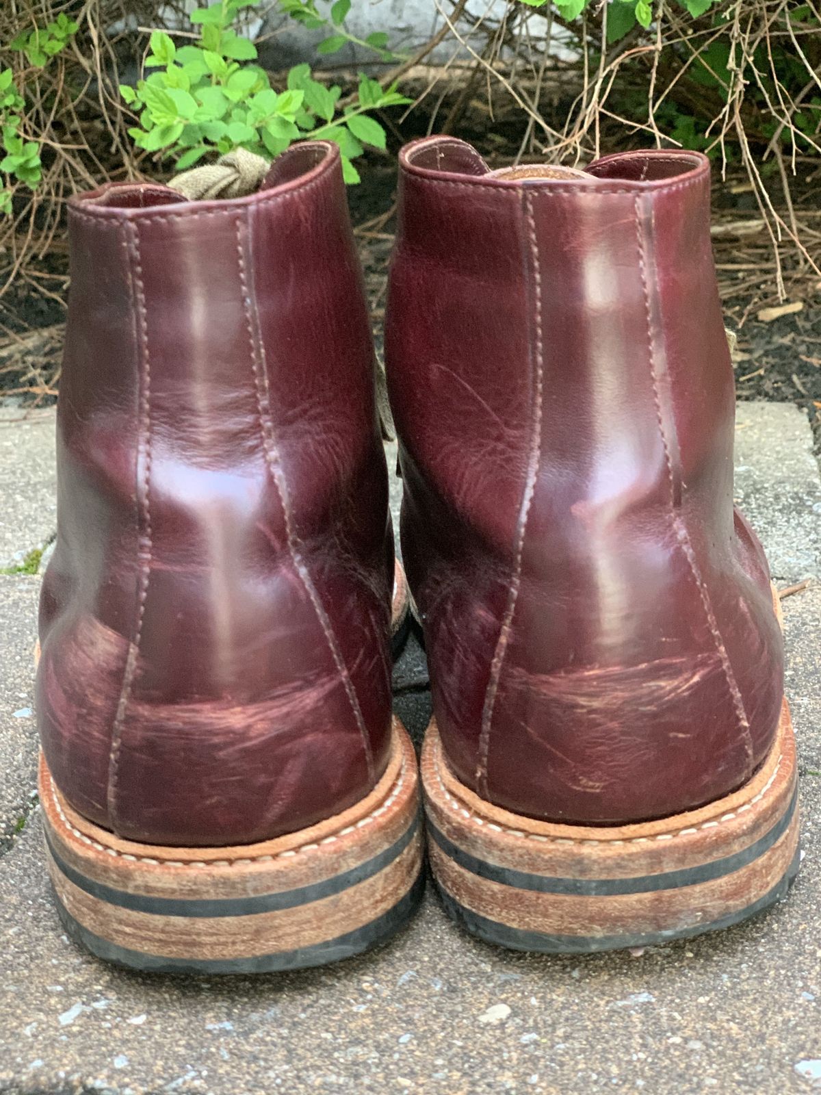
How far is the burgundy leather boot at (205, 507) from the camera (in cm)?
27.1
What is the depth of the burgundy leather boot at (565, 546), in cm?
27.1
